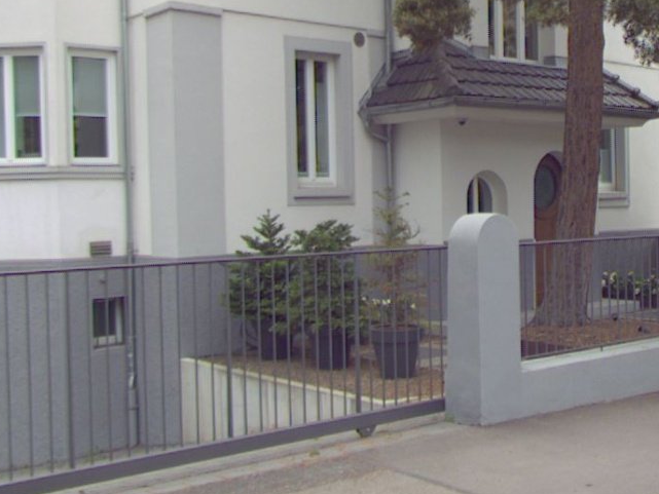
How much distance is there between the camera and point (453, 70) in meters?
13.2

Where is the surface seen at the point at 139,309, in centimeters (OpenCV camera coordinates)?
(-243, 77, 1356)

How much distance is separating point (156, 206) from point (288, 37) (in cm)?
280

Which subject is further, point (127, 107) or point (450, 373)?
point (127, 107)

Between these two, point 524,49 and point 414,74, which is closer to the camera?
point 414,74

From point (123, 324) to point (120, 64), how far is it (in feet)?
10.9

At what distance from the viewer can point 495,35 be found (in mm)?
14891

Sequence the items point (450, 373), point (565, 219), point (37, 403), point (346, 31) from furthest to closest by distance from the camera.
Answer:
1. point (346, 31)
2. point (37, 403)
3. point (565, 219)
4. point (450, 373)

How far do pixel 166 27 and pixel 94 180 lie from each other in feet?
7.12

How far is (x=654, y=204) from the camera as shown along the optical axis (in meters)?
18.6

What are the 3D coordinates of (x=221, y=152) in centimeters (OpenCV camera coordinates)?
(-134, -116, 1308)

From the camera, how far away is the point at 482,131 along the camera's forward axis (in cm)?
1447

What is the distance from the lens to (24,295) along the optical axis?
13.2m

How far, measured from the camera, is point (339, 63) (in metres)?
14.3

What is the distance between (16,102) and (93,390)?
12.0ft

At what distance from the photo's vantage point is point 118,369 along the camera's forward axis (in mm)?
13597

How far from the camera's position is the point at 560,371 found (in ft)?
26.6

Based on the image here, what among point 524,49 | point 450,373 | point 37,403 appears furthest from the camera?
point 524,49

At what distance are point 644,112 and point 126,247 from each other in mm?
7986

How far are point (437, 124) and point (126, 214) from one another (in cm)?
433

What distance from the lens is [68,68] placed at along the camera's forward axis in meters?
13.3

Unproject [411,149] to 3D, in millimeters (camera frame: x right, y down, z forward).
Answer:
(1192, -1345, 14483)

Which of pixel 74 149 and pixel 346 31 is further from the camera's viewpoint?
pixel 346 31
